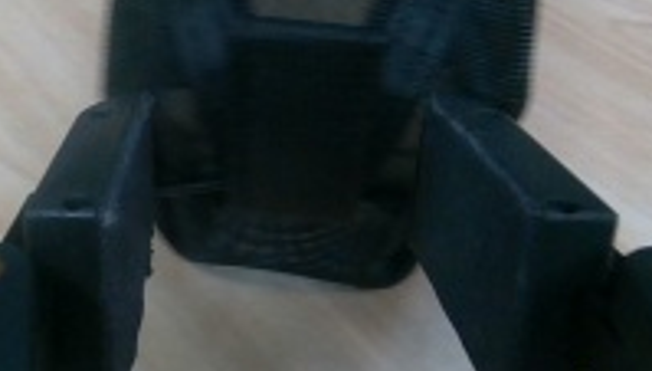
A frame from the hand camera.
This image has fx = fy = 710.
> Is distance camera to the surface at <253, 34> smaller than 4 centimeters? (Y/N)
N
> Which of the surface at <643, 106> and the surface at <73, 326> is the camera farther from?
the surface at <643, 106>
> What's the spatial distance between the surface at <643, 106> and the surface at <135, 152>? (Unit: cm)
around 15 centimeters
